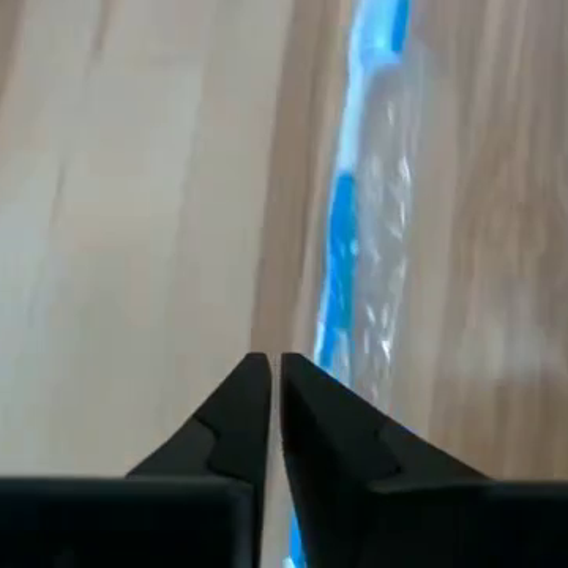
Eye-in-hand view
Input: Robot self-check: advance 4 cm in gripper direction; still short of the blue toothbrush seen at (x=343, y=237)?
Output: yes
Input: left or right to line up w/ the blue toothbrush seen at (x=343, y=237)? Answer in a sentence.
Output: The blue toothbrush seen at (x=343, y=237) is positioned to the gripper's right.
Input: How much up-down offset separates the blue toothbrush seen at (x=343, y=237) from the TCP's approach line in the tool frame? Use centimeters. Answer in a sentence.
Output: Looking through the wrist camera, the vertical separation between the gripper's forward line and the blue toothbrush seen at (x=343, y=237) is 1.4 cm up.
